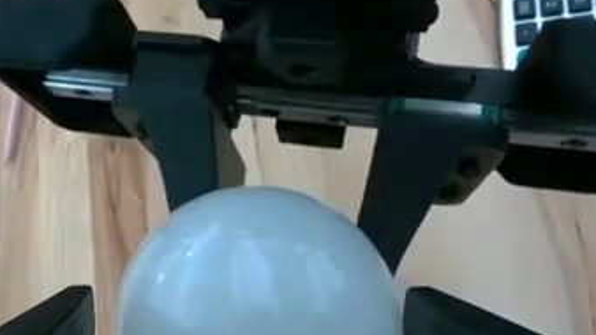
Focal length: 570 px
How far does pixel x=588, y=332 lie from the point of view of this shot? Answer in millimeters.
Around 365 mm.
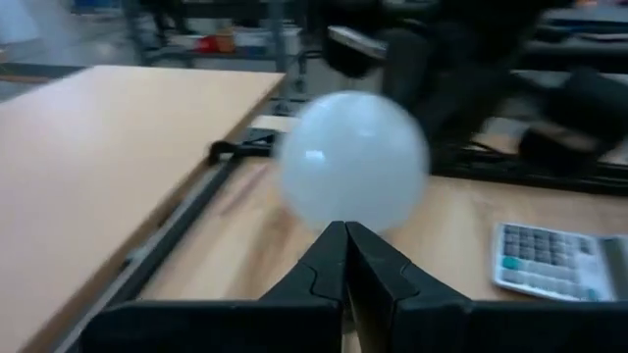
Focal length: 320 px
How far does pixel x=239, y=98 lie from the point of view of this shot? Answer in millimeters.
Around 866 mm.
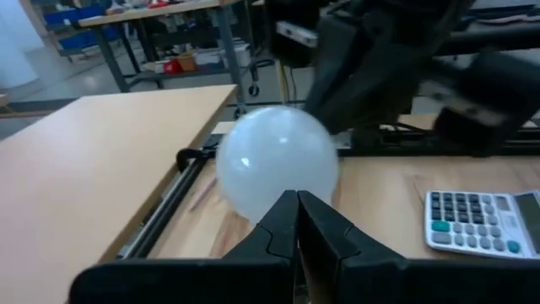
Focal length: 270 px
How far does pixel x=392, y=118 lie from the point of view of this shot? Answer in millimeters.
Around 185 mm.
